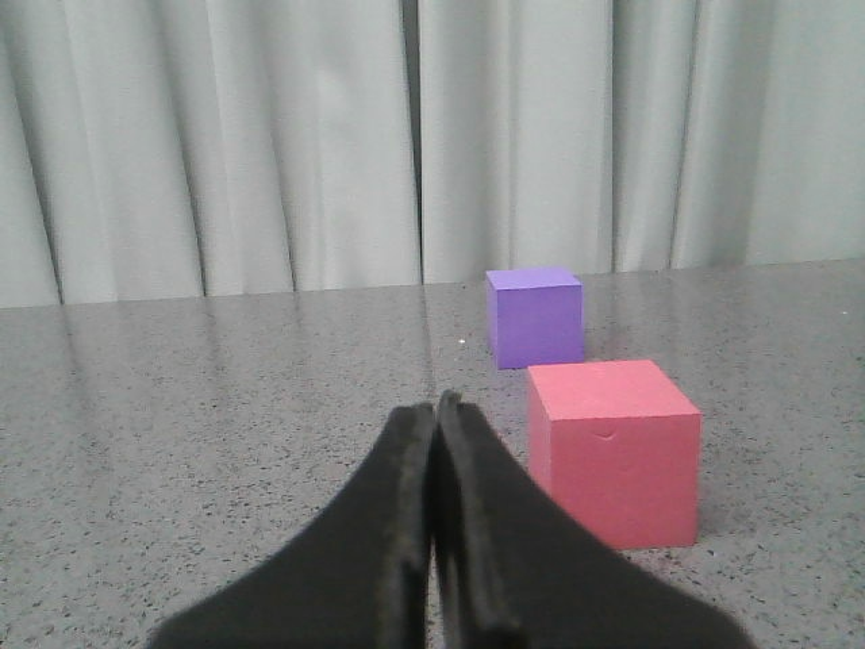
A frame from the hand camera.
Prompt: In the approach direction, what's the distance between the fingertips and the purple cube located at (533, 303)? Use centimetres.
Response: 34 centimetres

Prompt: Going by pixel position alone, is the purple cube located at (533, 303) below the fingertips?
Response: no

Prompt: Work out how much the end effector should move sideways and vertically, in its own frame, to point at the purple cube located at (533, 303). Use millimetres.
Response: 75 millimetres to the right / 95 millimetres down

